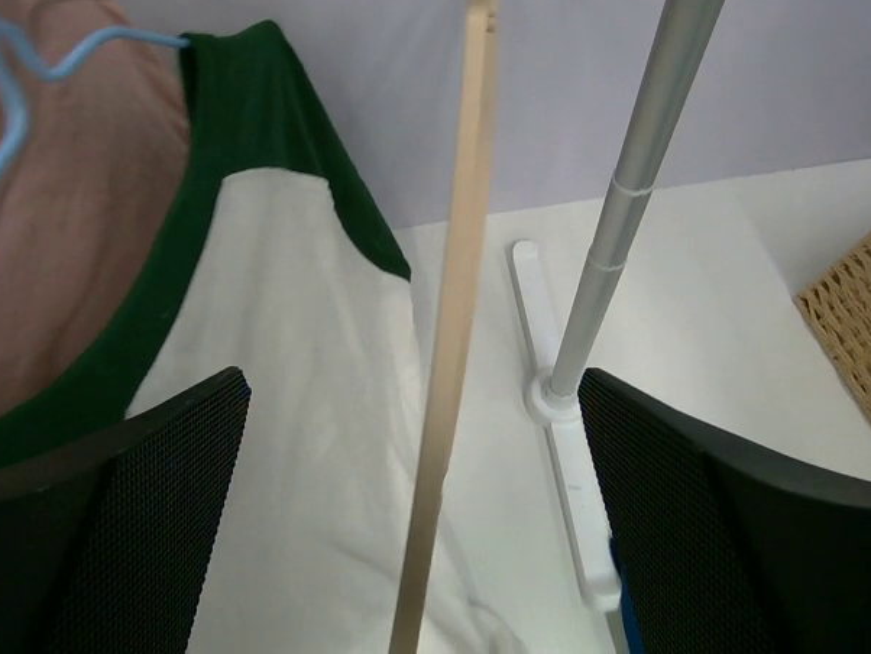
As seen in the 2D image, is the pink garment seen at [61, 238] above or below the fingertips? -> Above.
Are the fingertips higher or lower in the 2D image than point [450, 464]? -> Higher.
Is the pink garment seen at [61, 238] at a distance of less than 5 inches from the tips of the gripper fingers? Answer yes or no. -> No.
